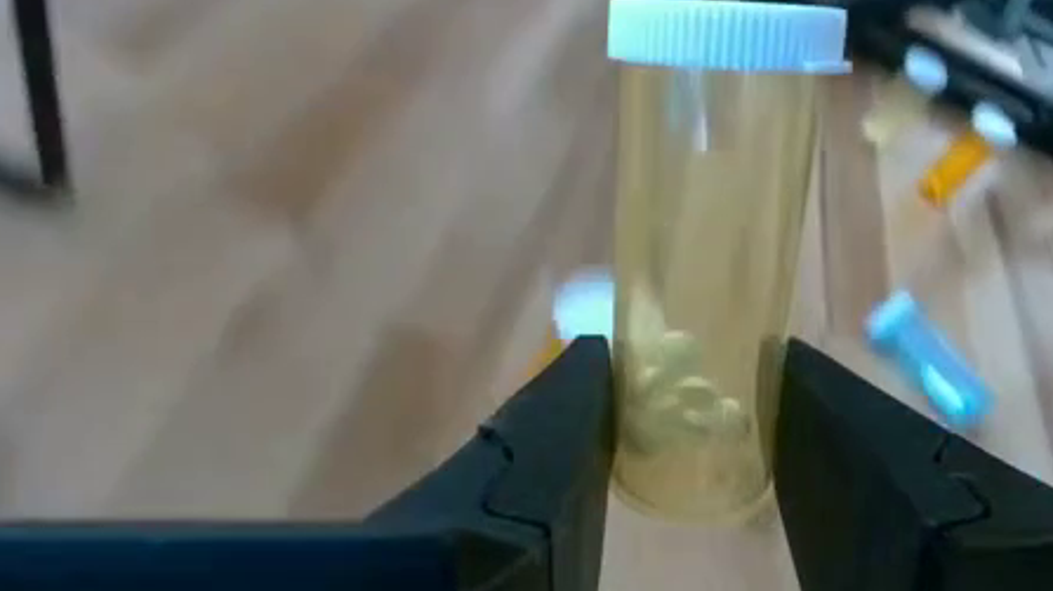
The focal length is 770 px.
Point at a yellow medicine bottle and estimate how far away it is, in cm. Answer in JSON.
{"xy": [712, 236], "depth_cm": 9.0}
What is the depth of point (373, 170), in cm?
31.1
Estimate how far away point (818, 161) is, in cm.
45.8
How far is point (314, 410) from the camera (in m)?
0.236
